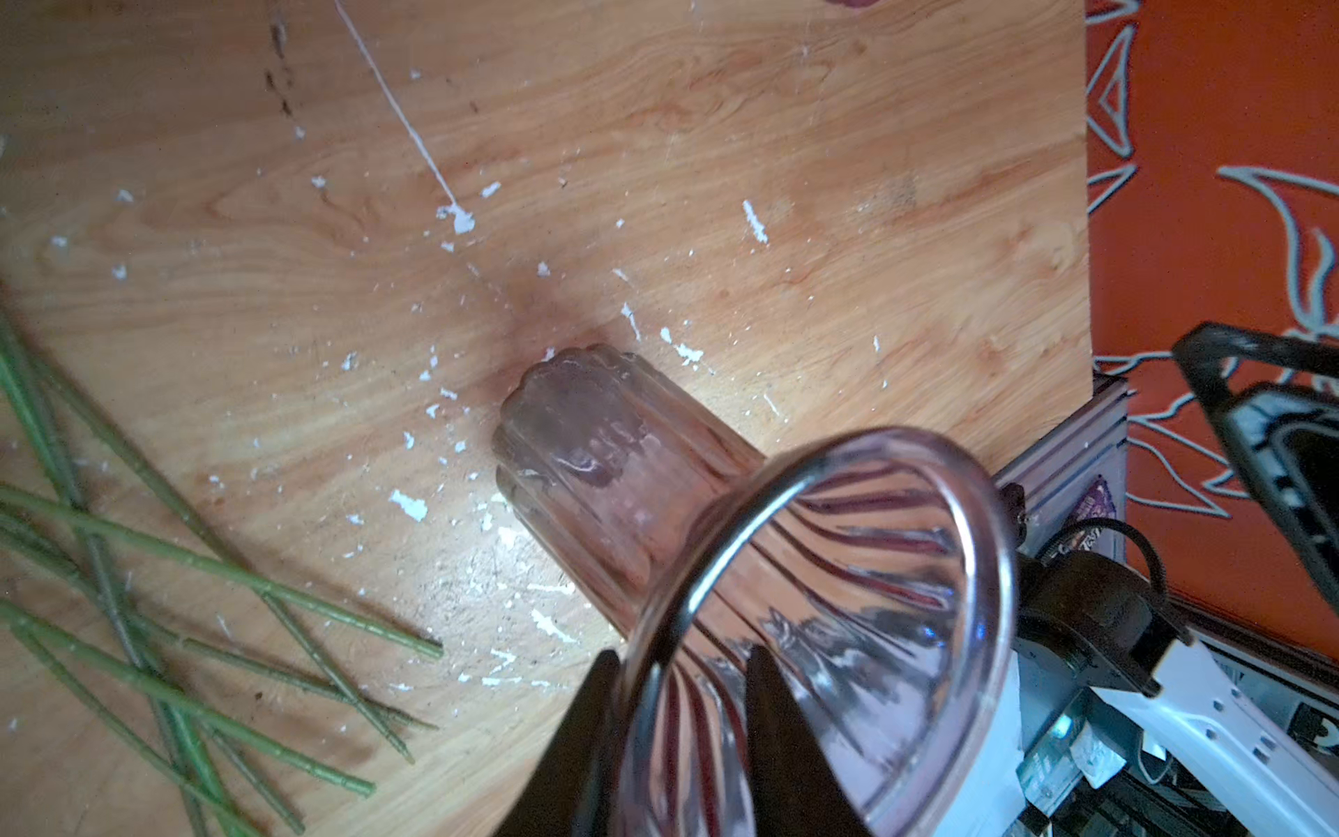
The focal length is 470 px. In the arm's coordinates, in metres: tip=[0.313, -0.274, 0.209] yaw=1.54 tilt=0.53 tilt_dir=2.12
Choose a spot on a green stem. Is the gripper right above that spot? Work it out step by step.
Green stem: pixel (146, 684)
Going straight down, the gripper lands at: (526, 438)
Gap right in the image ~ -0.166 m
Gap up in the image ~ -0.083 m
Image right, in the arm's axes = (cos(yaw), sin(yaw)) = (cos(1.54), sin(1.54)) = (0.031, 1.000)
Image up, in the arm's axes = (-sin(yaw), cos(yaw)) = (-1.000, 0.031)
Move = gap right * image right + gap up * image up = -0.166 * (0.031, 1.000) + (-0.083) * (-1.000, 0.031) = (0.078, -0.169) m
Goal = tip + move = (0.313, -0.274) + (0.078, -0.169) = (0.391, -0.443) m
Length of the move = sqrt(0.078**2 + (-0.169)**2) = 0.186 m
Lined up (within 0.02 m)? 0.186 >= 0.02, so no
